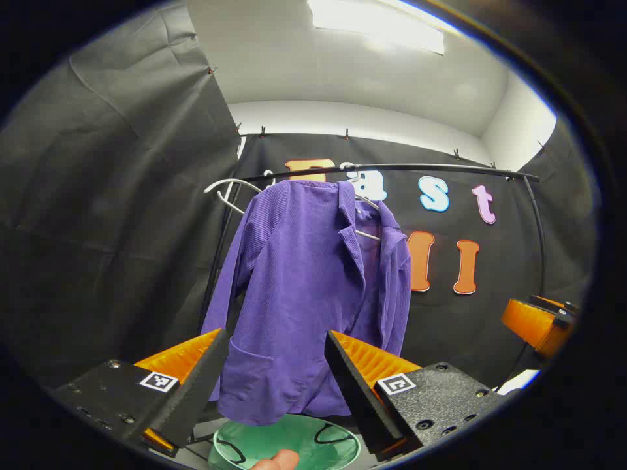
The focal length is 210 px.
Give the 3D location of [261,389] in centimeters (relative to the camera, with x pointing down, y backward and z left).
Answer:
(25.9, -22.0, 6.4)

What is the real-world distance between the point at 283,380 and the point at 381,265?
25.4 centimetres

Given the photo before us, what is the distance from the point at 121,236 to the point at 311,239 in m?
0.51

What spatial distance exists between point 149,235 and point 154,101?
50.5 cm

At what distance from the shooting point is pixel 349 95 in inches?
70.92

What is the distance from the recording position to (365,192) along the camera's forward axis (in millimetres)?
870

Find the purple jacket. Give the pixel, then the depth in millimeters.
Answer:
(307,294), 293 millimeters

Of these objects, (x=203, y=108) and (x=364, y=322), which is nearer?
(x=364, y=322)

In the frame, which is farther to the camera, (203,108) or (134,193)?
(203,108)

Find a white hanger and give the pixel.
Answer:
(232, 181)

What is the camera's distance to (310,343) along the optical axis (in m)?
0.27

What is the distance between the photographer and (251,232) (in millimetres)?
329

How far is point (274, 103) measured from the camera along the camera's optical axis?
73.32 inches

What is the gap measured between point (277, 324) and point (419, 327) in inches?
26.93

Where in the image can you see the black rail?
(418, 168)

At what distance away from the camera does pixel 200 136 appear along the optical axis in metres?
0.69

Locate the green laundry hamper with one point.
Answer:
(288, 444)

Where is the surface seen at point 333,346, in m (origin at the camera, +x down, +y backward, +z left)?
(0.083, -0.120, -0.016)

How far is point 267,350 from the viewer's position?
23.8 centimetres

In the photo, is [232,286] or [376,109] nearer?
[232,286]

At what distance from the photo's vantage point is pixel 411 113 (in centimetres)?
191.6
